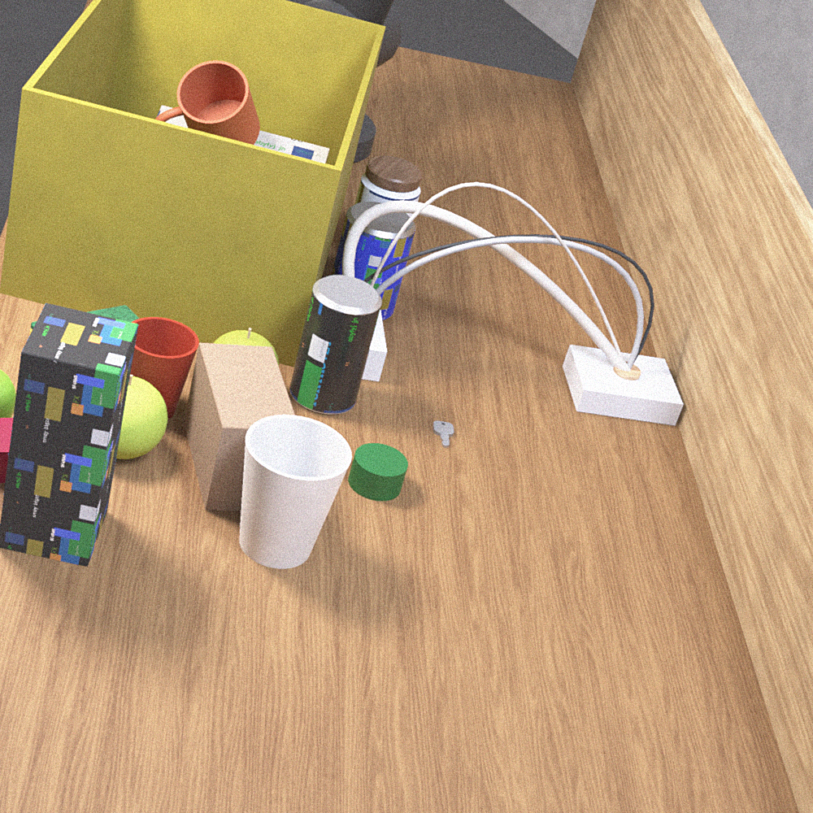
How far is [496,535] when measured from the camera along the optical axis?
1.439m

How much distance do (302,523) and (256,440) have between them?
0.262 ft

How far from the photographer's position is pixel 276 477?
1265 mm

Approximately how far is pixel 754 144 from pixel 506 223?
1.443 feet

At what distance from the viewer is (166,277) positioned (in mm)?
1549

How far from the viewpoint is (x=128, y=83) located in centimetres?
186.6

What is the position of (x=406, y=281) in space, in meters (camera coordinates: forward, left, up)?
(1.789, 0.000, 0.140)

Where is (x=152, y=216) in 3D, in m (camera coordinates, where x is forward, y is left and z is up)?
(1.515, 0.241, 0.180)

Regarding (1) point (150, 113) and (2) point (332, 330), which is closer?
(2) point (332, 330)

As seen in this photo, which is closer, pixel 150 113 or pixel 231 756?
pixel 231 756

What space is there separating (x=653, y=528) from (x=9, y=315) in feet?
2.136

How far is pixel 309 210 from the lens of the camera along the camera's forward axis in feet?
4.908

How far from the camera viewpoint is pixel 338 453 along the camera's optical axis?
4.344 feet

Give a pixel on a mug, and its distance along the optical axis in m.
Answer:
[216, 102], 1.799 m

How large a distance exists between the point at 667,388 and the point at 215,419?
0.539 meters

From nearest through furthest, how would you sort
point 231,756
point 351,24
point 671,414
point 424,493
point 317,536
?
point 231,756 < point 317,536 < point 424,493 < point 671,414 < point 351,24

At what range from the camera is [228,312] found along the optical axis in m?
1.563

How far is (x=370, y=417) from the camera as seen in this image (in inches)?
60.95

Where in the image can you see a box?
(228, 415)
